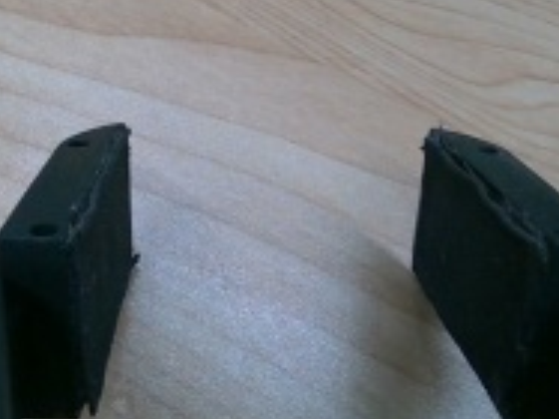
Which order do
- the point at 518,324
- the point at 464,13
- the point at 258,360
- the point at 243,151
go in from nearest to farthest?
the point at 518,324 < the point at 258,360 < the point at 243,151 < the point at 464,13

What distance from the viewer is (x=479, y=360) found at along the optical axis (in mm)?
84

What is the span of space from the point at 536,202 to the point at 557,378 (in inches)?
0.78

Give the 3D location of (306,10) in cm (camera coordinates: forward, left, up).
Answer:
(14.5, -0.6, 4.5)

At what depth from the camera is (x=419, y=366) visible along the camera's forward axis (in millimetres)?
105

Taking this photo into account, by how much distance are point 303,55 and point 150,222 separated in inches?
2.04

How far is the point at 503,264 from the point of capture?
7.8cm

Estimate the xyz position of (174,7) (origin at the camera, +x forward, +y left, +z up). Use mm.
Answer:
(140, 23, 45)

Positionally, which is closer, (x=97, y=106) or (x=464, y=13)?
(x=97, y=106)

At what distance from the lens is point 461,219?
3.38 inches

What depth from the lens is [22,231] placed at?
66mm

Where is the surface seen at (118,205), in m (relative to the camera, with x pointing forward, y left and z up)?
(0.085, 0.022, 0.001)

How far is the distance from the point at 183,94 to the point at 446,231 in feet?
0.20

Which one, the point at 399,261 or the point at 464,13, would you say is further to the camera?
the point at 464,13

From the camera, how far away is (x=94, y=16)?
5.33 inches

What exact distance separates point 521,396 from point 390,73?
7.9 centimetres

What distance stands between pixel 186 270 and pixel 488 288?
0.05m

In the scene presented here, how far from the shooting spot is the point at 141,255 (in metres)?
0.11

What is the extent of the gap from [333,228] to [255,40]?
0.156ft

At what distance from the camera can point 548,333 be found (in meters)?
0.07

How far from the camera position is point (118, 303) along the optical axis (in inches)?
3.69

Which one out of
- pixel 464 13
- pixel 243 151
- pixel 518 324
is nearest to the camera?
pixel 518 324
